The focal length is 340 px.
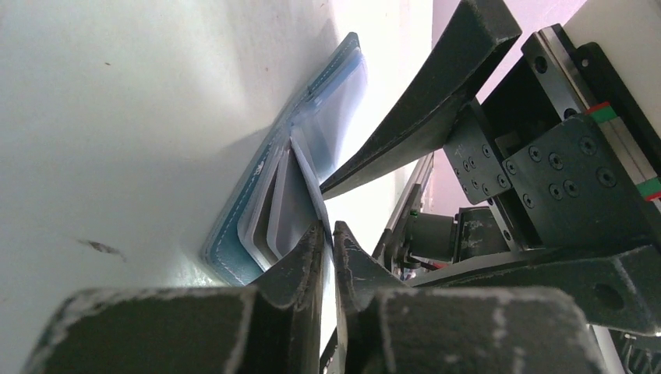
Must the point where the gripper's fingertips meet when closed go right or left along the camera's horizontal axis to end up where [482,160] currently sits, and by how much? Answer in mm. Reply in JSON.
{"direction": "right", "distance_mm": 72}

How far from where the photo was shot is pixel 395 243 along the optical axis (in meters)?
0.404

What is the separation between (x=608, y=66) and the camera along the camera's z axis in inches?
3.89

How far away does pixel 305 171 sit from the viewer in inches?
6.56

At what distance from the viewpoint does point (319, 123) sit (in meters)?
0.181

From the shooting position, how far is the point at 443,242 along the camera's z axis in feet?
1.451

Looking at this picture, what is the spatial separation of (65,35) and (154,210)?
0.050 meters

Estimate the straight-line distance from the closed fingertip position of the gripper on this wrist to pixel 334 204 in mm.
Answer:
94

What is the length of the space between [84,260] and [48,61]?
0.157 feet

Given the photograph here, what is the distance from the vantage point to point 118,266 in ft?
0.306

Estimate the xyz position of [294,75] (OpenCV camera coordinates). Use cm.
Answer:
(-1.9, -5.7, 17.0)

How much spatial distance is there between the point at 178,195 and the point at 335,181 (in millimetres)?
80

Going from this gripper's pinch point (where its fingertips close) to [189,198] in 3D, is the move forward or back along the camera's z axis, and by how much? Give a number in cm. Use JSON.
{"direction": "back", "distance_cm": 3.5}

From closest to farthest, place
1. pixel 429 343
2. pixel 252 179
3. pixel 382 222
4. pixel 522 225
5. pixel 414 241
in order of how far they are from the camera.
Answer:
1. pixel 429 343
2. pixel 252 179
3. pixel 522 225
4. pixel 382 222
5. pixel 414 241

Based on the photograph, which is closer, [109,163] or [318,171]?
[109,163]

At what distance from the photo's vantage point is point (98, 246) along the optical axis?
0.088 meters

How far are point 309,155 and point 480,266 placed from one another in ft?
0.321

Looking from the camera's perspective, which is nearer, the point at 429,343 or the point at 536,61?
the point at 429,343

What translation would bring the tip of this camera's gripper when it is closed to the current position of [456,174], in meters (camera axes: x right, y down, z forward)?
(0.071, -0.025, 0.039)

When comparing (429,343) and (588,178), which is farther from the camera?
(588,178)

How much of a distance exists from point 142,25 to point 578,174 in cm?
13.8

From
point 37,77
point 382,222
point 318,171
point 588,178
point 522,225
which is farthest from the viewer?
point 382,222

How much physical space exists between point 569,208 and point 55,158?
0.494 feet

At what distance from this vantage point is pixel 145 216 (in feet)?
0.326

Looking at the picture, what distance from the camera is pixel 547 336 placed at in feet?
0.100

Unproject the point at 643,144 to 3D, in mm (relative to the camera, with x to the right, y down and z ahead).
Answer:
(88, -12, 94)

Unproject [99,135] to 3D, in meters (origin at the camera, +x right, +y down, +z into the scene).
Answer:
(-0.060, -0.014, 0.085)
